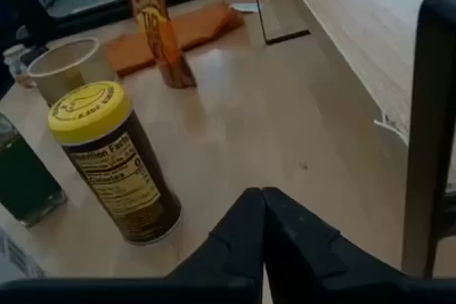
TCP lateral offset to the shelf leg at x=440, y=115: 2.1 centimeters right
